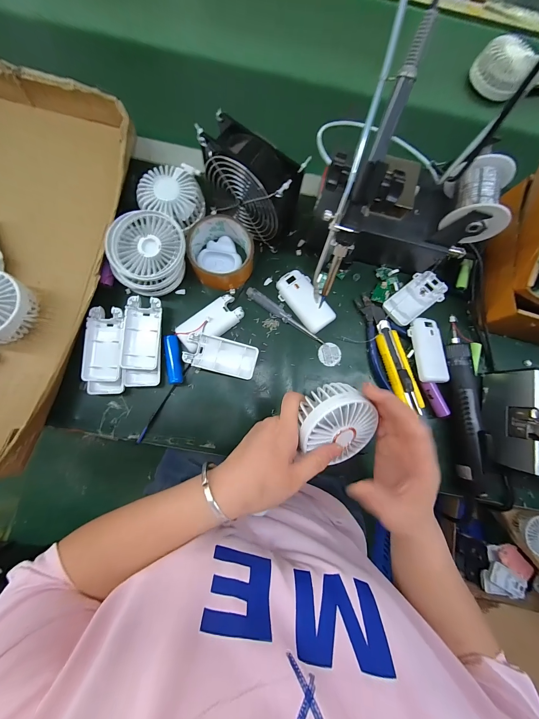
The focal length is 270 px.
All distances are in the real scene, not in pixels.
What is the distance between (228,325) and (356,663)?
34.4 centimetres

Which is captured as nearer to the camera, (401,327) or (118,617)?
(118,617)

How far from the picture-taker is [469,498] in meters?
0.36

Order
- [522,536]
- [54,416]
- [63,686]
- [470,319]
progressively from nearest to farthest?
1. [63,686]
2. [54,416]
3. [470,319]
4. [522,536]

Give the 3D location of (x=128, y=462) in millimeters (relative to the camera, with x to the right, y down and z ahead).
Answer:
(-550, 402, 1041)

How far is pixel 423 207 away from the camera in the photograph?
1.151ft

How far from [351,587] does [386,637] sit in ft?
0.12

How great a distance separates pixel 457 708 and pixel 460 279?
0.45 meters

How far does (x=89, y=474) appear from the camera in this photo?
994 millimetres

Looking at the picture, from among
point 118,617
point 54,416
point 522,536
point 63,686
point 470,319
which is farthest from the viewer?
point 522,536

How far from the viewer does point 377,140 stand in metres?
0.21

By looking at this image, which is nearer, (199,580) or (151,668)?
(151,668)

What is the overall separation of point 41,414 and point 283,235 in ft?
1.30

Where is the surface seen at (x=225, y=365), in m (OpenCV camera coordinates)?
(-0.061, 0.008, 0.367)

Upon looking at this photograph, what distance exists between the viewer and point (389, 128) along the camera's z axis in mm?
210

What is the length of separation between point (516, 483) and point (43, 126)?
880 millimetres

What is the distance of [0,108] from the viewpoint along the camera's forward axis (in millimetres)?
394

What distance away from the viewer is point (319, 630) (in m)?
0.21

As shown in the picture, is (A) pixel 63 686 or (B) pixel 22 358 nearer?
(A) pixel 63 686

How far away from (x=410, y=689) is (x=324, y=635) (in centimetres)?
6.2

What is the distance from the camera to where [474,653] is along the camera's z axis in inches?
10.80

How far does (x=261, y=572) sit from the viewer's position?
239 mm

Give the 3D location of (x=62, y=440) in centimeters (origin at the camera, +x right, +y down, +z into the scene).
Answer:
(-74.9, 29.2, 96.8)
